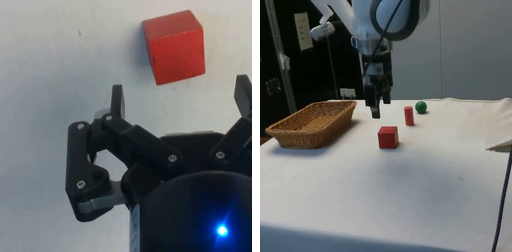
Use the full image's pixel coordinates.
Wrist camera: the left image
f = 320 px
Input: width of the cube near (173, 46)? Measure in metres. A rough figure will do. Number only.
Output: 0.05
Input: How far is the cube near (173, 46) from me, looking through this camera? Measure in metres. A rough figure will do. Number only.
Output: 0.29
